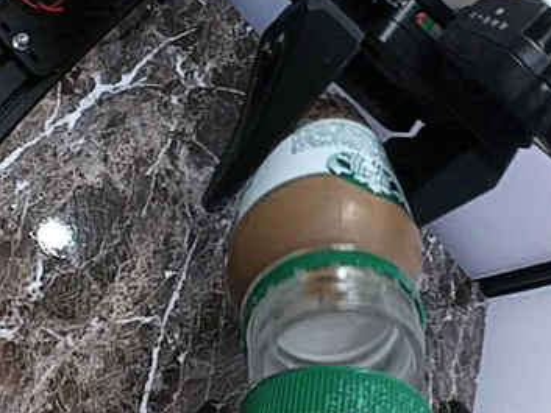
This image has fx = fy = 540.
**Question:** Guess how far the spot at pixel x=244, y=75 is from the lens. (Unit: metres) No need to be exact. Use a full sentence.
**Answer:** From the lens, the spot at pixel x=244, y=75 is about 0.57 m away.

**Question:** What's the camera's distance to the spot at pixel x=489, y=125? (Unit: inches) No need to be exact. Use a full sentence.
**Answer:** In camera coordinates, the spot at pixel x=489, y=125 has a depth of 7 in.

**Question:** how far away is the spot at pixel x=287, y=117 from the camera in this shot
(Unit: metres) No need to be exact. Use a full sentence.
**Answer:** From the viewpoint of this photo, the spot at pixel x=287, y=117 is 0.16 m away.

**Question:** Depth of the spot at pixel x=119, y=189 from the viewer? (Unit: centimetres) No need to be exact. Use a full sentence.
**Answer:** The spot at pixel x=119, y=189 has a depth from the camera of 43 cm.

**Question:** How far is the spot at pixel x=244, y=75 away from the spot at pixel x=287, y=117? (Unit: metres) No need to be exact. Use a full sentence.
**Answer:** From the spot at pixel x=244, y=75 to the spot at pixel x=287, y=117 it is 0.42 m.

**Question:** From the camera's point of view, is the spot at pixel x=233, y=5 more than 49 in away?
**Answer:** no

